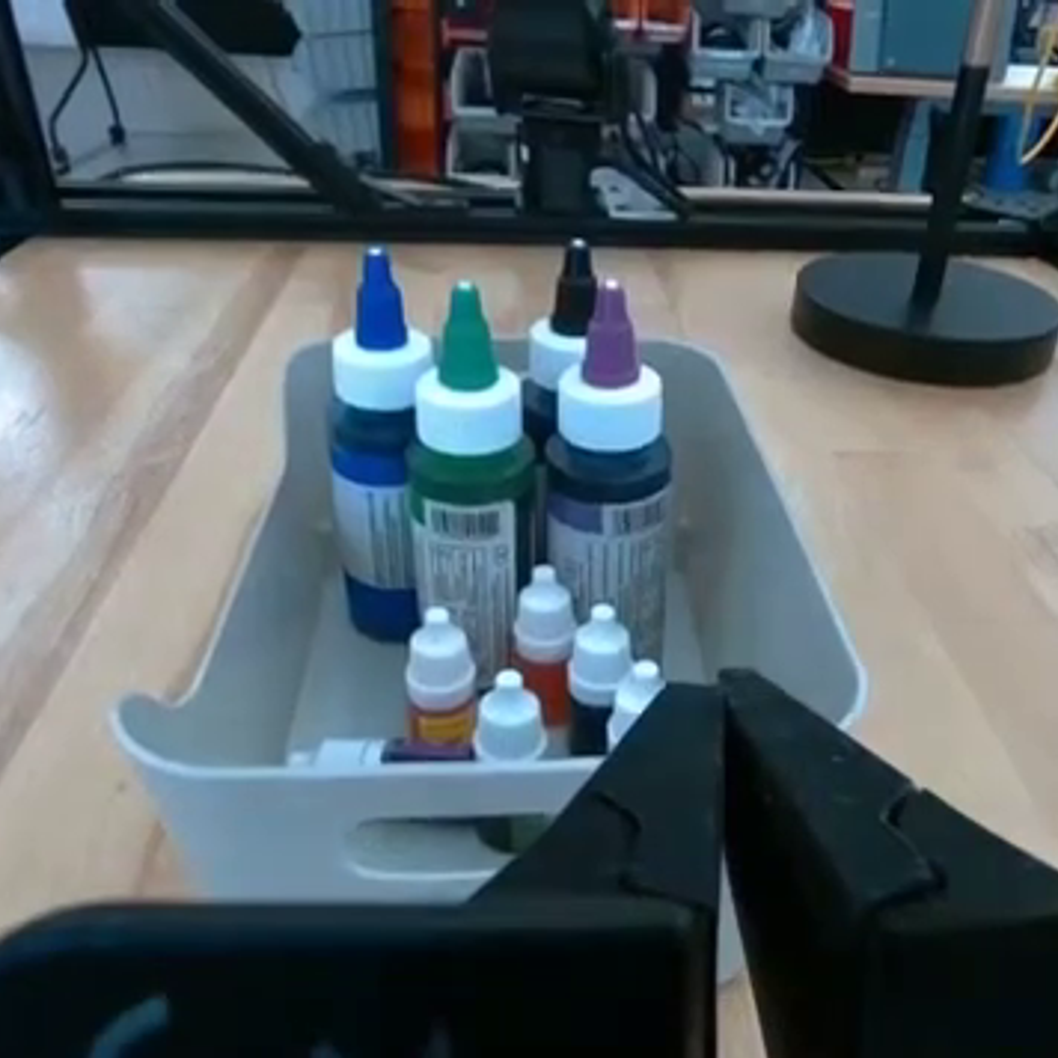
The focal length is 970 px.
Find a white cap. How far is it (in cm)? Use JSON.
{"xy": [444, 670], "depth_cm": 24.7}
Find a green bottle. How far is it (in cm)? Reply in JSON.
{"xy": [471, 456], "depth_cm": 24.3}
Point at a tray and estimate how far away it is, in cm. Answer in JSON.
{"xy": [292, 833], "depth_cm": 16.3}
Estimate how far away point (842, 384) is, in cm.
50.4
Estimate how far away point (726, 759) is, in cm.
8.5
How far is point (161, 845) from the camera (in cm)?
24.0
